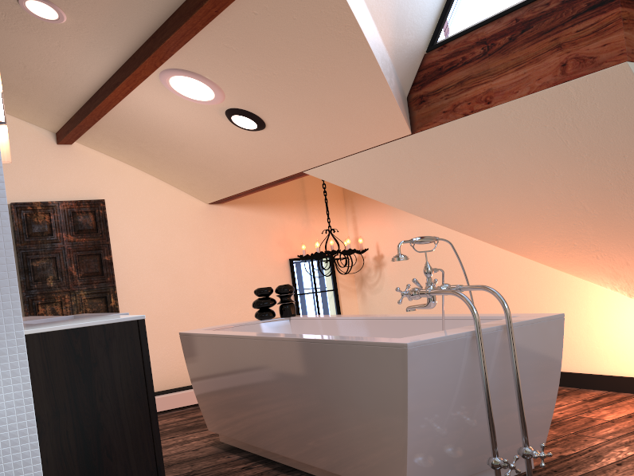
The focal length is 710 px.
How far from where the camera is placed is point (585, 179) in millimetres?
3065

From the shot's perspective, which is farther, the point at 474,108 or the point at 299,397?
the point at 474,108

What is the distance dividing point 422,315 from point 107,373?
176 centimetres

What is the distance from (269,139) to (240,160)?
0.52 m

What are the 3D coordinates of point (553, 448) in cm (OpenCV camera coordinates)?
(109, 96, 318)

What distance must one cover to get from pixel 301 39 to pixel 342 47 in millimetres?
184

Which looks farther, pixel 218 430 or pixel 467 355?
pixel 218 430

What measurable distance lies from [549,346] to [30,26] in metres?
2.95

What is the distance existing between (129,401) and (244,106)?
7.20ft

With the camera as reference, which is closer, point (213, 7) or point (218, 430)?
point (213, 7)

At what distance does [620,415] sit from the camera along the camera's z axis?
143 inches

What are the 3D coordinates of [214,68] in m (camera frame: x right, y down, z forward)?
(-0.51, -0.85, 3.59)

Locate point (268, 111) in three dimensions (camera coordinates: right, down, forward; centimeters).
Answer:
(-27, -69, 387)

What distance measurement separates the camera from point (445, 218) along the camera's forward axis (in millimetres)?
3893

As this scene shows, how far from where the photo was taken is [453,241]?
17.4 ft

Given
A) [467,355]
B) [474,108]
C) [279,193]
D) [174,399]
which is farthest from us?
[279,193]

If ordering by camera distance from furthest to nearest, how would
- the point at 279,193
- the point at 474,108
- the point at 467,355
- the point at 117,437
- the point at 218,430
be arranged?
the point at 279,193 > the point at 218,430 > the point at 474,108 > the point at 467,355 > the point at 117,437

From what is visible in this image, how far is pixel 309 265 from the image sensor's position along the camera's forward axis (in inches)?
244

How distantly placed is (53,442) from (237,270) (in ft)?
12.8

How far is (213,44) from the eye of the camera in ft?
11.0

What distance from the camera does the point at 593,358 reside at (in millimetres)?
4338

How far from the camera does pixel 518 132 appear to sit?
10.2 ft

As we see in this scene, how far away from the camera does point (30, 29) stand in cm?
369
